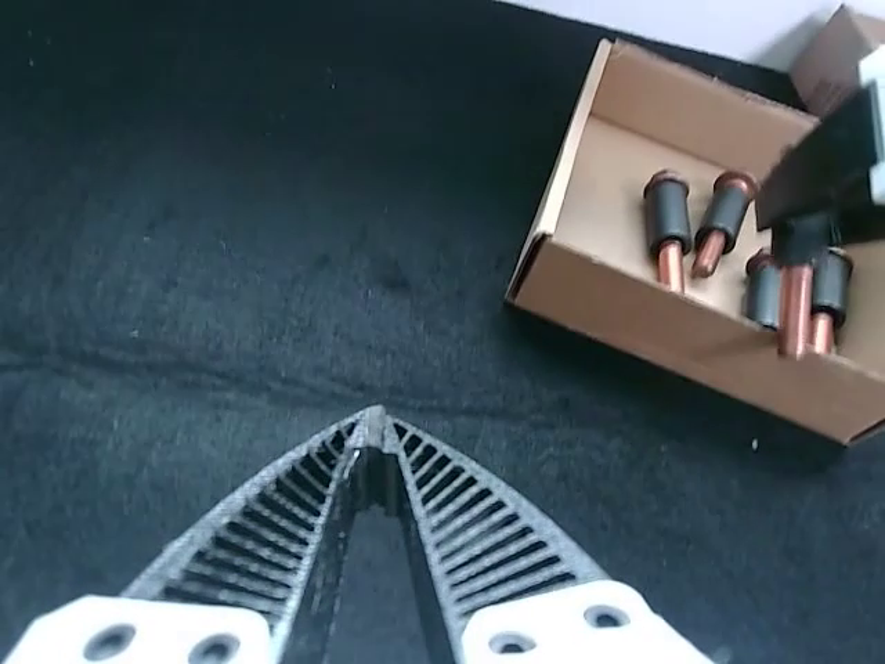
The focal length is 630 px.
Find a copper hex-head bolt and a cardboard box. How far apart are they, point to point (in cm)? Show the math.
Copper hex-head bolt: at (665, 194), depth ≈ 29.1 cm
Cardboard box: at (650, 114), depth ≈ 32.7 cm
Gap in the image plane ≈ 4.9 cm
Depth gap = 32.7 − 29.1 = 3.6 cm
Straight-line distance = √(gap in the image plane² + depth gap²) = √(4.9² + 3.6²) = 6.1 cm
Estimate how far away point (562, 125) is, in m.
0.32
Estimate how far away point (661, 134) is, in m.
0.33
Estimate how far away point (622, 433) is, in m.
0.22
